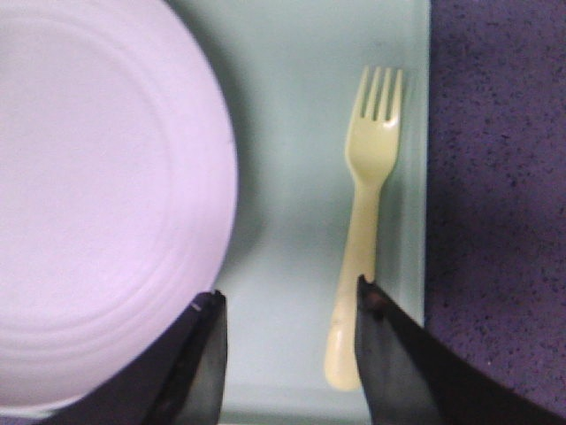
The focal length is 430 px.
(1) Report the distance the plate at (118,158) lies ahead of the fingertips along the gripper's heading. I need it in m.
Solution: ~0.119 m
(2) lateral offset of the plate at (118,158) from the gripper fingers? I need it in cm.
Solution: left: 8.6 cm
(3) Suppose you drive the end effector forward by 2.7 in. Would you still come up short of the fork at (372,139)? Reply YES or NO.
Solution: YES
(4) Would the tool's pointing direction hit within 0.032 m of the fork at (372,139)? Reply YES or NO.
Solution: NO
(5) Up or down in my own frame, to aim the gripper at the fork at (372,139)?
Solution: up
